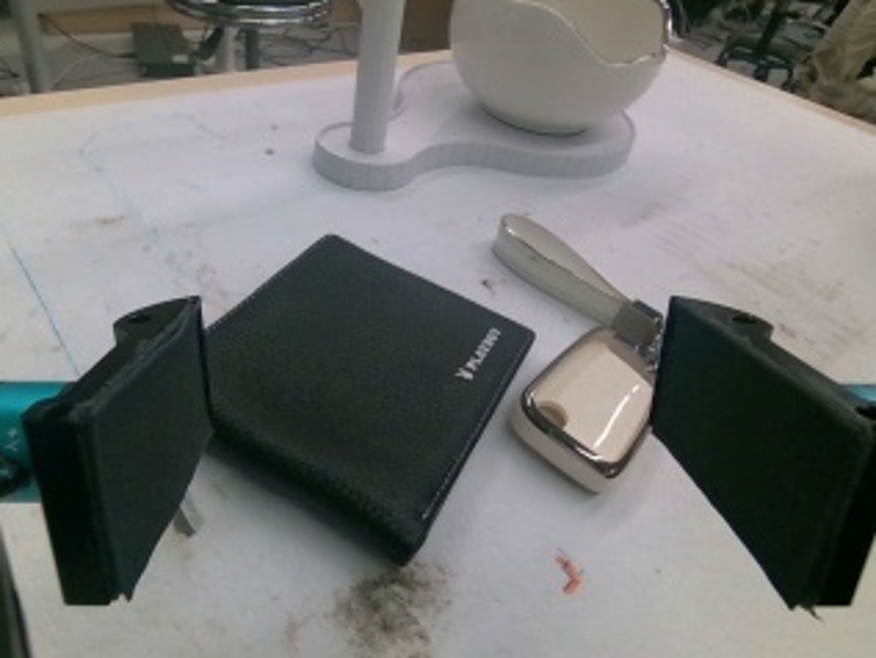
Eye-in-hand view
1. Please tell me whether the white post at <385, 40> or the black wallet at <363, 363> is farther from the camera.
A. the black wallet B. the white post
B
